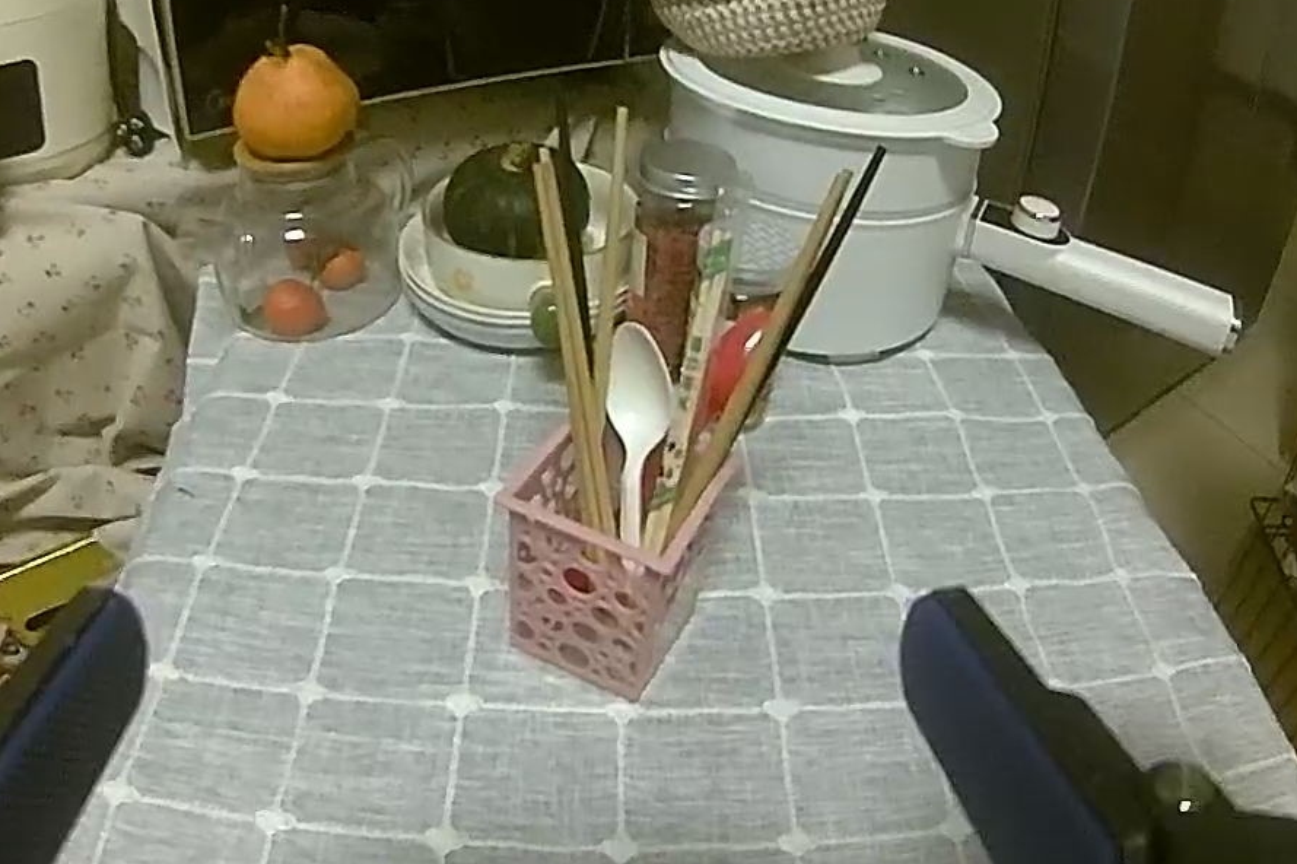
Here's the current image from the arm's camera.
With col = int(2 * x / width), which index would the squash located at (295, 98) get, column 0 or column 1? column 0
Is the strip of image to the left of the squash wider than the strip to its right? no
